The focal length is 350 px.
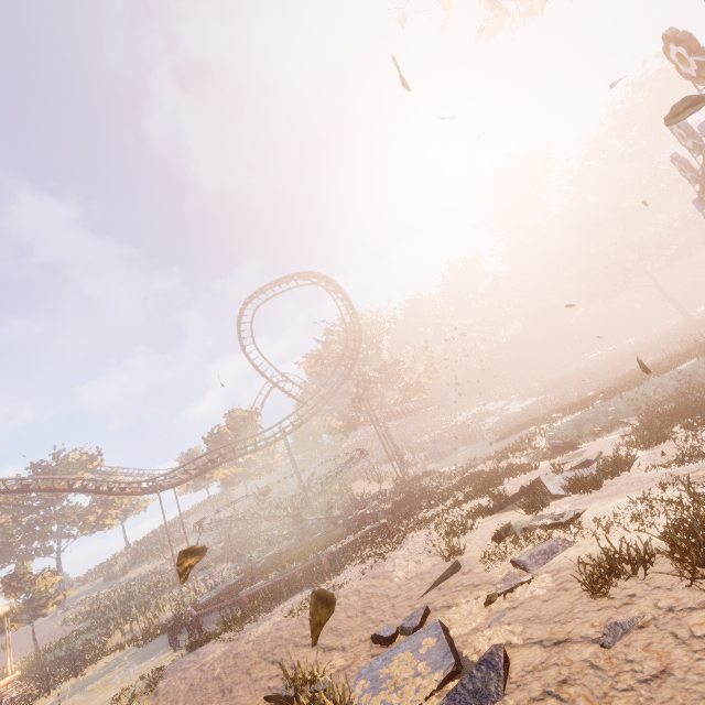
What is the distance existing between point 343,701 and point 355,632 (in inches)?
122

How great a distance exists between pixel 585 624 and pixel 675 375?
1988cm

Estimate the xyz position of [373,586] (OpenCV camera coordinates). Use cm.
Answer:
(58, 637, 959)

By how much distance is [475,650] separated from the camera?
5.07 meters

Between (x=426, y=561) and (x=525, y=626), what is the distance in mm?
5382

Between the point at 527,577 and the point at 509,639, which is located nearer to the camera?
the point at 509,639

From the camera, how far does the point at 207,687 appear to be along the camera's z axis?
8219 millimetres

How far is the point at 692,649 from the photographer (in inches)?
136

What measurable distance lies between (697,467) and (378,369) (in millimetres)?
29133

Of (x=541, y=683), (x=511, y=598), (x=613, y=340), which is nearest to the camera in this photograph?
(x=541, y=683)

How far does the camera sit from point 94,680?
1558cm

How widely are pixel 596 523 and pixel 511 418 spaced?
126 ft

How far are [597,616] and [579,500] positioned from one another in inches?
212

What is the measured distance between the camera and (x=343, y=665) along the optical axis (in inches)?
255

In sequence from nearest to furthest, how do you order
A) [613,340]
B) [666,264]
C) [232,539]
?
[232,539] < [666,264] < [613,340]

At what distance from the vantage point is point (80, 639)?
28.8 meters

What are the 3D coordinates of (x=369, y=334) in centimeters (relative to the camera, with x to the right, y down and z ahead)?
(208, -222, 4303)

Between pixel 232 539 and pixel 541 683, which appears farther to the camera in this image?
pixel 232 539

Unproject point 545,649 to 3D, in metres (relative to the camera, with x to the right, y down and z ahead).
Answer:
(2.42, 3.72, 4.42)

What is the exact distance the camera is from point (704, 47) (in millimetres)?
5887

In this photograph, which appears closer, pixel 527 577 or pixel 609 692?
pixel 609 692

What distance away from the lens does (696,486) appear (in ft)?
22.4

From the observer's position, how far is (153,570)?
152 feet
